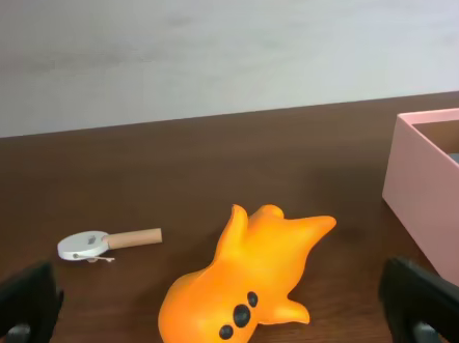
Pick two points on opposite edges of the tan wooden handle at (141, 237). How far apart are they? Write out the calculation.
Actual size ≈ 5.3 cm
Edge pixels: (107, 242), (161, 235)
Apparent size = √((161 - 107)² + (242 - 235)²) = 54 px
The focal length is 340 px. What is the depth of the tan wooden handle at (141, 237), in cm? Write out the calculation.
Distance = focal length × actual size / apparent size = 340 × 5.3 / 54 = 33.4 cm
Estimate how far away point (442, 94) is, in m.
0.607
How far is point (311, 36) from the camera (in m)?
0.561
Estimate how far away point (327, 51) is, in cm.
57.3
